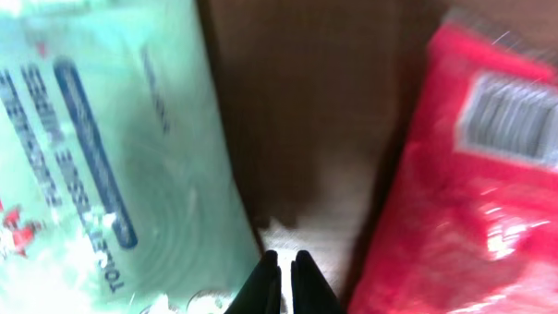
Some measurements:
(1) Estimate the distance from the camera to the pale green wipes pack near [96, 152]. Write numbers in words.
Solution: seven centimetres
(2) Checking: how far is the white barcode label near [517, 119] from my camera right now? Write numbers in words.
Solution: eight centimetres
(3) Need to know if pixel [498, 280] is further from the camera than pixel [358, 173]. (Y/N)
Solution: N
